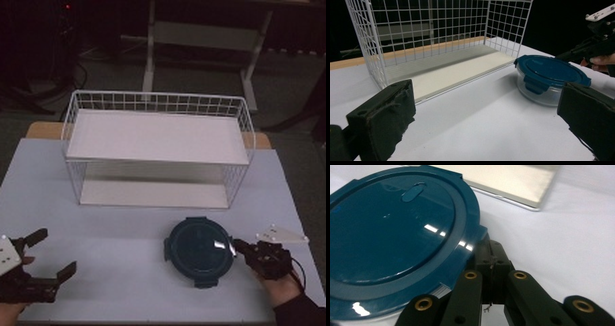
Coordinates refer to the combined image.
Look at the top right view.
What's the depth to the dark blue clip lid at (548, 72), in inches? roughly 12.5 inches
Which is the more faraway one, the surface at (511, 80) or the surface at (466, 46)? the surface at (466, 46)
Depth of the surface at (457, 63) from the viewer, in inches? roughly 16.3 inches
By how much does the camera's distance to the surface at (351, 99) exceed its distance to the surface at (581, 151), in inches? roughly 1.9 inches
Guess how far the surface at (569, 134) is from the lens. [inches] roughly 10.0 inches
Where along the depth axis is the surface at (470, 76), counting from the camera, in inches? roughly 14.3 inches
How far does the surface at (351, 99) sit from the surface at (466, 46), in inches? roughly 14.7 inches
